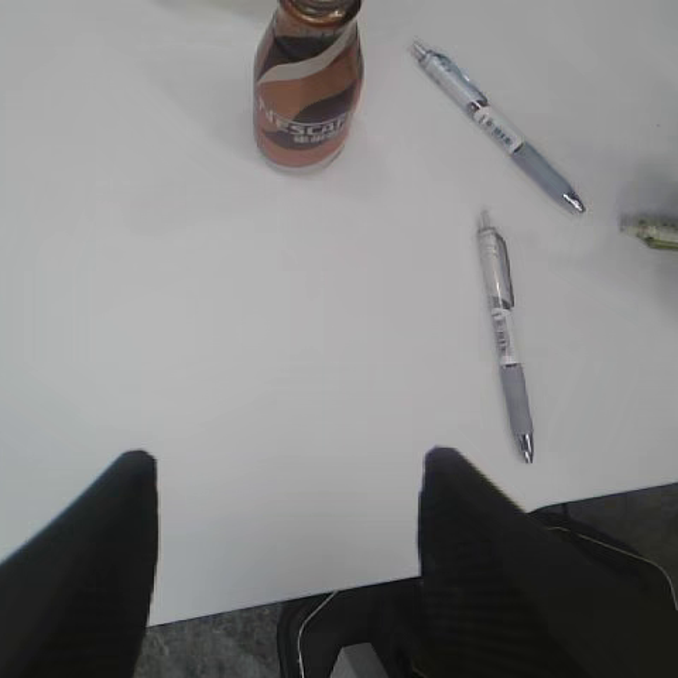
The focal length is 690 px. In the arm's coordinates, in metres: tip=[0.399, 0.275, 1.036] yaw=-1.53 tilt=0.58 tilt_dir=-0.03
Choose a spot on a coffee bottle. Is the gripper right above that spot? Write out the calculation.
Coffee bottle: pixel (310, 67)
Where the gripper would land: (259, 475)
Offset right in the picture ≈ 0.019 m
Offset up in the picture ≈ 0.188 m
Picture right, in the arm's axes = (cos(yaw), sin(yaw)) = (cos(-1.53), sin(-1.53)) = (0.041, -0.999)
Picture up, in the arm's axes = (-sin(yaw), cos(yaw)) = (0.999, 0.041)
Move = offset right · picture right + offset up · picture up = 0.019 · (0.041, -0.999) + 0.188 · (0.999, 0.041) = (0.189, -0.011) m
Target = tip + move = (0.399, 0.275) + (0.189, -0.011) = (0.588, 0.264) m
Length of the move = √(0.189² + (-0.011)²) = 0.189 m
Lined up (within 0.02 m)? 0.189 ≥ 0.02, so no
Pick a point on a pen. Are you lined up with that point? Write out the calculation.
Pen: pixel (435, 64)
Where the gripper would land: (259, 475)
Offset right in the picture ≈ 0.107 m
Offset up in the picture ≈ 0.255 m
Picture right, in the arm's axes = (cos(yaw), sin(yaw)) = (cos(-1.53), sin(-1.53)) = (0.041, -0.999)
Picture up, in the arm's axes = (-sin(yaw), cos(yaw)) = (0.999, 0.041)
Move = offset right · picture right + offset up · picture up = 0.107 · (0.041, -0.999) + 0.255 · (0.999, 0.041) = (0.259, -0.096) m
Target = tip + move = (0.399, 0.275) + (0.259, -0.096) = (0.658, 0.179) m
Length of the move = √(0.259² + (-0.096)²) = 0.276 m
Lined up (within 0.02 m)? 0.276 ≥ 0.02, so no
